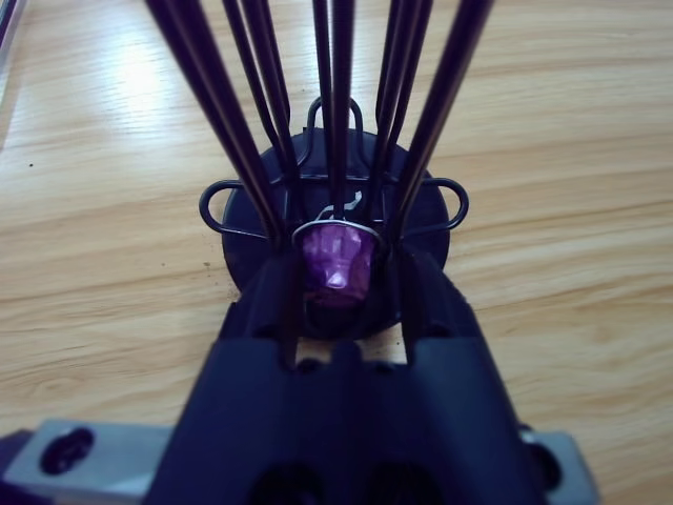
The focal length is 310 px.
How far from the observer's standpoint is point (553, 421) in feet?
0.454

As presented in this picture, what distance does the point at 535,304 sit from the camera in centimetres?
15.3

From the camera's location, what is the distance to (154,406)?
0.136 metres

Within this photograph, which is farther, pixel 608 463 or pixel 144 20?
pixel 144 20

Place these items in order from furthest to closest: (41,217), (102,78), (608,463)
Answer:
(102,78)
(41,217)
(608,463)

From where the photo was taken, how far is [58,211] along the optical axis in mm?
160

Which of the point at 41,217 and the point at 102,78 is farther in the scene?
the point at 102,78

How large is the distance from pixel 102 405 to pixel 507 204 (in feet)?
0.715

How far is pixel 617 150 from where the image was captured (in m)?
0.179

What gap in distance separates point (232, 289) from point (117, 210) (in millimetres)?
76

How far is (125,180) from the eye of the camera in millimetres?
166

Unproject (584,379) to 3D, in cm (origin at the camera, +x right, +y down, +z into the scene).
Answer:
(11.1, 5.2, 14.4)

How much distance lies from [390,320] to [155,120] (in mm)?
171

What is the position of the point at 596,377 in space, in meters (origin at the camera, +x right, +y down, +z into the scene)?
(0.117, 0.051, 0.144)

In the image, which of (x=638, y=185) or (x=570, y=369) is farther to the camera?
(x=638, y=185)

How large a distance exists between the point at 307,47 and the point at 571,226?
0.186 metres

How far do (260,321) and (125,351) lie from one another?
4.10 inches

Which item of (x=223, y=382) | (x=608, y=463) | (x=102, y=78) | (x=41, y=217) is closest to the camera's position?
(x=223, y=382)

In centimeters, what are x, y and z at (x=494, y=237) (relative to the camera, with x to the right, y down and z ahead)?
(7.8, -1.6, 16.2)

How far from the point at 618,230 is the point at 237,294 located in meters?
0.202

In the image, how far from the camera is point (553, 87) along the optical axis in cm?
19.0

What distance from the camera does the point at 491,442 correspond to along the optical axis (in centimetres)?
5.2

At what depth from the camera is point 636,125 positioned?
7.27 inches
